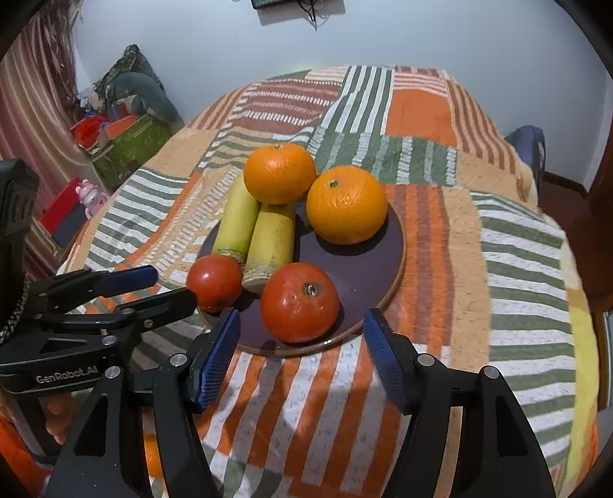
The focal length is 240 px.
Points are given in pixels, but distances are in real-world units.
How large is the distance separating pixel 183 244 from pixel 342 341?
0.208 m

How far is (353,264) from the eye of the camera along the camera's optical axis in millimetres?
192

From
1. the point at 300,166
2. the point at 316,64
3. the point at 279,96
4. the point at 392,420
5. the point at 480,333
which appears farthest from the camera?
the point at 316,64

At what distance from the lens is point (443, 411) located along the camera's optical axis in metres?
0.047

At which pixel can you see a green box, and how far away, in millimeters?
(128, 149), 1026 millimeters

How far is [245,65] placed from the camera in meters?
0.980

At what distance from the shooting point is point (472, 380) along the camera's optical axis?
0.061m

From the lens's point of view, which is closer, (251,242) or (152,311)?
(152,311)

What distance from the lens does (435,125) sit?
308 mm

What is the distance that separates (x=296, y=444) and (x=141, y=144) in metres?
1.606

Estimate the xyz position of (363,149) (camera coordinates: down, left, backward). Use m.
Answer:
(-0.142, -0.081, -0.313)

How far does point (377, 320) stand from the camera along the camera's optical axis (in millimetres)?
101

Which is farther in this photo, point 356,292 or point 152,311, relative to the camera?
point 356,292

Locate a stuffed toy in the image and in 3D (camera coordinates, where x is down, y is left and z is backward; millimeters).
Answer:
(145, 94), at (-963, 980, -983)

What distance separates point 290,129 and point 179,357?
0.385m

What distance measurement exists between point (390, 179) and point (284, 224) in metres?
0.168

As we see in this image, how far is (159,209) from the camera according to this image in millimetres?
328

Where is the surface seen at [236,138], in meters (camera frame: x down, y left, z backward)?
(-0.187, 0.116, -0.361)

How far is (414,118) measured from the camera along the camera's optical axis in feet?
1.063

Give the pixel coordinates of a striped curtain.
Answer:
(33,115)
